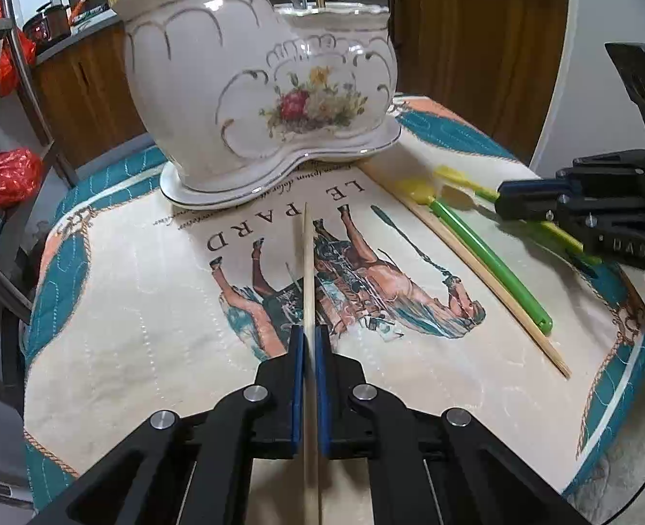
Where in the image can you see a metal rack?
(30,96)

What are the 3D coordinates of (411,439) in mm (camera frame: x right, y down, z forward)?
(22, 43, 61)

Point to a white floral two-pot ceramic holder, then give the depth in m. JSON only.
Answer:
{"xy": [257, 92], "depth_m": 0.129}

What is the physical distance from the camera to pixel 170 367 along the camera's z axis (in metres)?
0.122

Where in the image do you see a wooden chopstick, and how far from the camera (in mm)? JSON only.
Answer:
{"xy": [308, 261], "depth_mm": 154}

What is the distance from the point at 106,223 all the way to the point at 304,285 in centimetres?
16.8

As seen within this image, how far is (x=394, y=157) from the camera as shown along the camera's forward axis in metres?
0.226

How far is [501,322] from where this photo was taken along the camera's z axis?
0.433 feet

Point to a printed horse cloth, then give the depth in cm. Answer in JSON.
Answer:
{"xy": [141, 314], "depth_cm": 14.0}

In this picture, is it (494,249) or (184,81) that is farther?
(494,249)

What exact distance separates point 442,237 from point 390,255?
37 millimetres

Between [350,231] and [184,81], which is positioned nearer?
[184,81]

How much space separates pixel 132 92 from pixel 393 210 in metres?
0.172

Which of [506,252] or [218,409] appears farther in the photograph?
[506,252]

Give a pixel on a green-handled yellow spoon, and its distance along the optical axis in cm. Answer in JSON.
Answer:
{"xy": [484, 256], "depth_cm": 15.3}

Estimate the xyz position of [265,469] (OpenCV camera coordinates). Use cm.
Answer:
(-2.2, 8.2, 9.5)

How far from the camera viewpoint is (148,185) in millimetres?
208

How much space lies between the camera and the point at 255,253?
0.166m

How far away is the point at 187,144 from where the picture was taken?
13.8 centimetres

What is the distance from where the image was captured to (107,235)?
17.9 cm

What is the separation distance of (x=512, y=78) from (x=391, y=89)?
1.225 feet

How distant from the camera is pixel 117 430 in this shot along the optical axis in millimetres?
98
